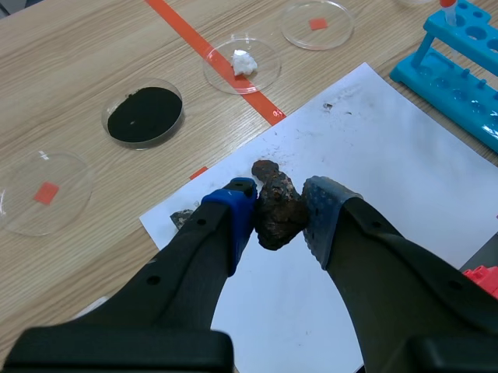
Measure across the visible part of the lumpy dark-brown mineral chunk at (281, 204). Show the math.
True size ≈ 2.3 cm
Endpoints: (256, 206), (305, 203)
Size in pixels = √((305 − 256)² + (206 − 203)²) = 49 px
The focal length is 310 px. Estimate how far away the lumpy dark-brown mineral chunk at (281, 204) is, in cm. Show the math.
Depth = focal length × true size / size in pixels = 310 × 2.3 / 49 = 14.6 cm
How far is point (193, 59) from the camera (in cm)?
37.0
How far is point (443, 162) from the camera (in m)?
0.29
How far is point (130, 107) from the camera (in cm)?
34.0
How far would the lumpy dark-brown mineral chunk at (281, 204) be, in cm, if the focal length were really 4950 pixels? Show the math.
Depth = focal length × true size / size in pixels = 4950 × 2.3 / 49 = 232.3 cm
